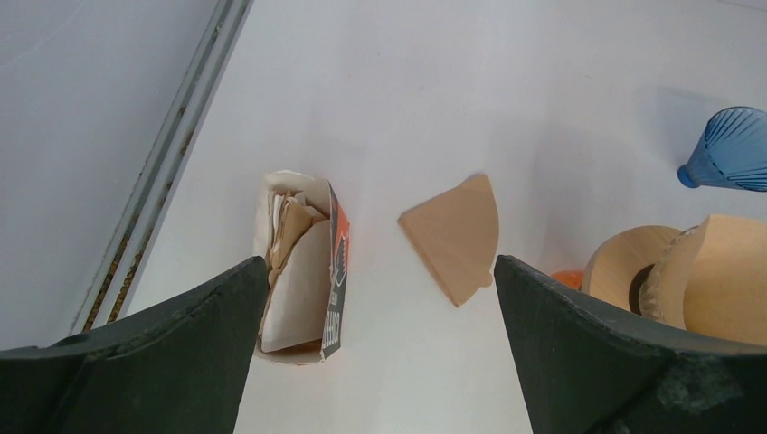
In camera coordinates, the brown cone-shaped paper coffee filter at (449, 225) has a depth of 43.3 centimeters.
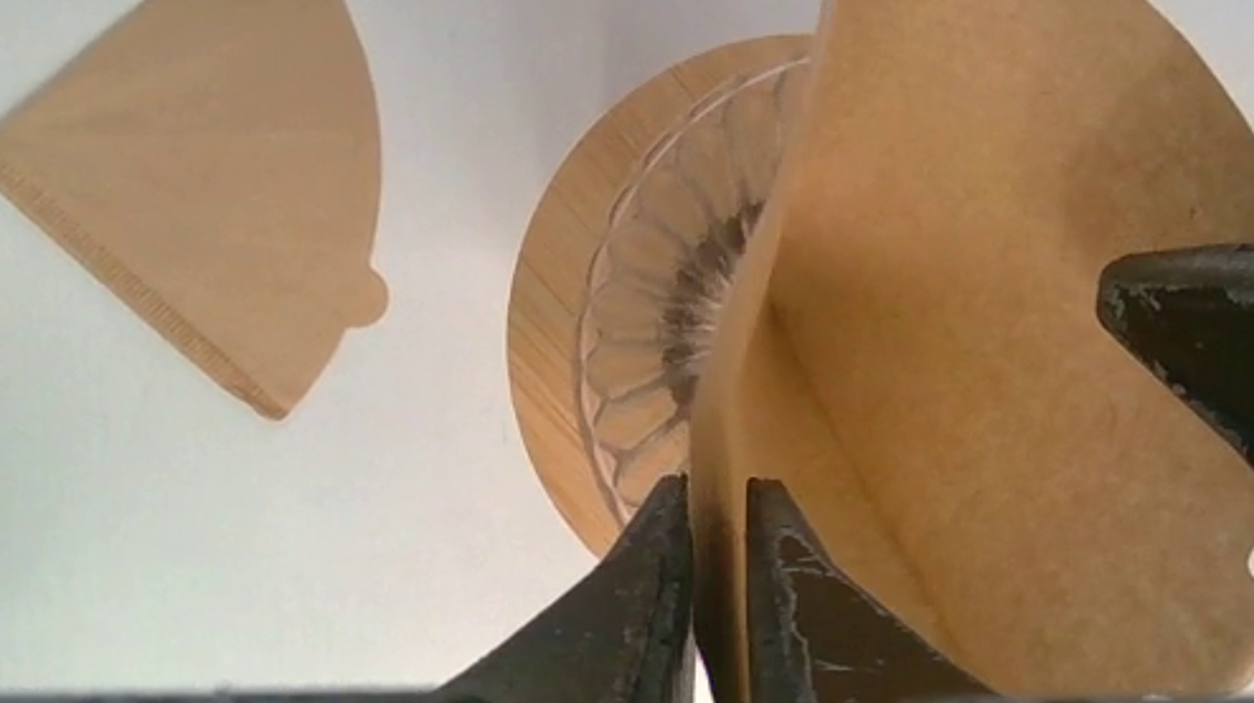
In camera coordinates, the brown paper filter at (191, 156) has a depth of 32.7 centimeters.
